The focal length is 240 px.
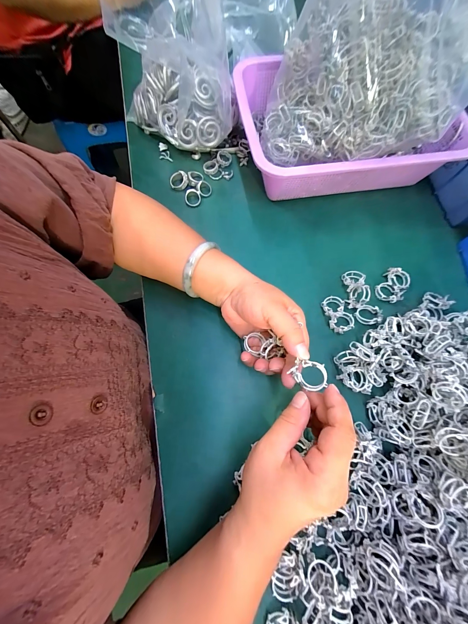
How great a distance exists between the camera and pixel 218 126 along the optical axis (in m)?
0.358

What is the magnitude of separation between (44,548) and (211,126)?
1.537ft

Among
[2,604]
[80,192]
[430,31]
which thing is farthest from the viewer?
[430,31]

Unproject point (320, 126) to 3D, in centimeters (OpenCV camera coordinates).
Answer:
(10.3, -22.2, 28.6)

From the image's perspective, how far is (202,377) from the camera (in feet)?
0.946

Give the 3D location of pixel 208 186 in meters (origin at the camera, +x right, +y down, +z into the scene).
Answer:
(-0.041, -0.193, 0.369)

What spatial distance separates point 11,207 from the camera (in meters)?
0.169

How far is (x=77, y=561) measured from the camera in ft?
0.459

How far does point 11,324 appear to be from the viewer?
0.153m

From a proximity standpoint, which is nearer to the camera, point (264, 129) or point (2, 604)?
point (2, 604)

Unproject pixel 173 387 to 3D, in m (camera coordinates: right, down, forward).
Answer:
(-0.073, 0.089, 0.282)

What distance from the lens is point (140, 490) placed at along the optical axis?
19.2 centimetres

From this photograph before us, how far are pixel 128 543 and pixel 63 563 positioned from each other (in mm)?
52

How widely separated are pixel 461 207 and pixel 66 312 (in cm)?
50.8

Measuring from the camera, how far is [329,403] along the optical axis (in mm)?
190

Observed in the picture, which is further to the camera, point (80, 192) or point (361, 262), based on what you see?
point (361, 262)

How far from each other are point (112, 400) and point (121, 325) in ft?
0.241

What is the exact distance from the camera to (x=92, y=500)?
0.156 metres

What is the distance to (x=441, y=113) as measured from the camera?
10.27 inches

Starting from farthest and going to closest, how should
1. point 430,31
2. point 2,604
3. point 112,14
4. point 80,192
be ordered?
point 430,31 → point 112,14 → point 80,192 → point 2,604

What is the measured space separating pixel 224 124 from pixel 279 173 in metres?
0.157

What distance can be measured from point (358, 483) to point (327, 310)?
186 mm

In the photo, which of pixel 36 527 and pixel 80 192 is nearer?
pixel 36 527
